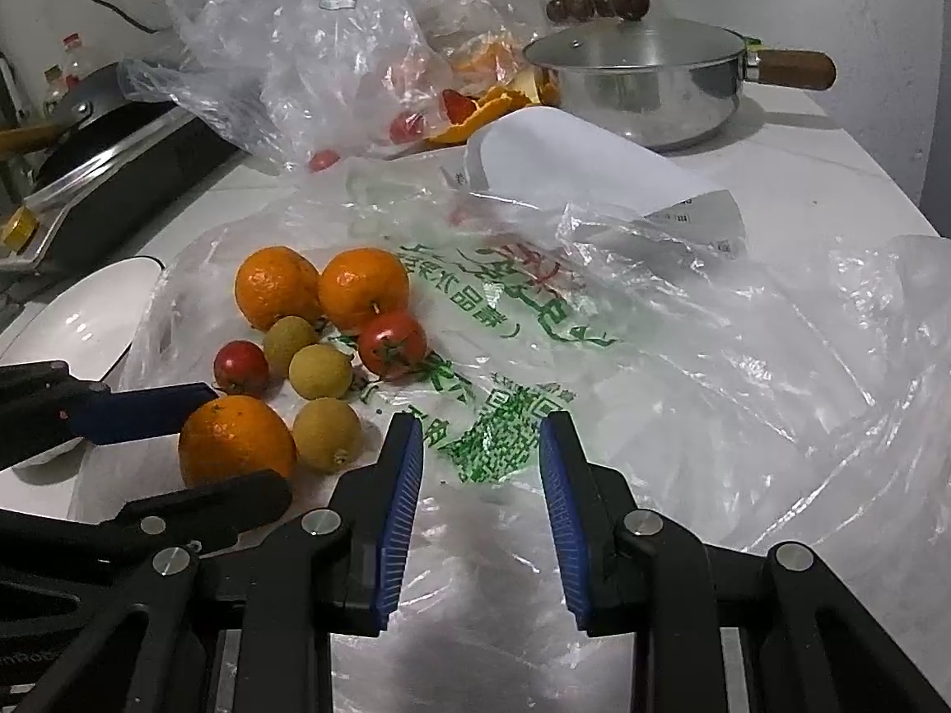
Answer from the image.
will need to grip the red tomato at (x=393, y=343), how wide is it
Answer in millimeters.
26

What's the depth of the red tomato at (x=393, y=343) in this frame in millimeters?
190

